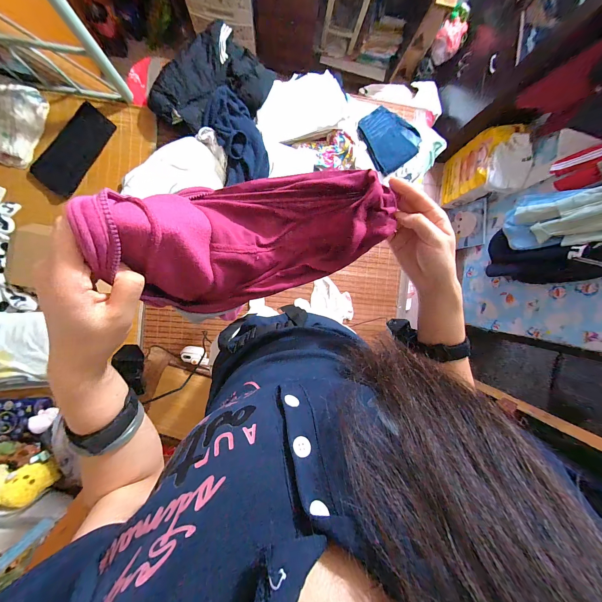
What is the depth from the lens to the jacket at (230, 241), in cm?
28.8
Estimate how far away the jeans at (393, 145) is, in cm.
129.0
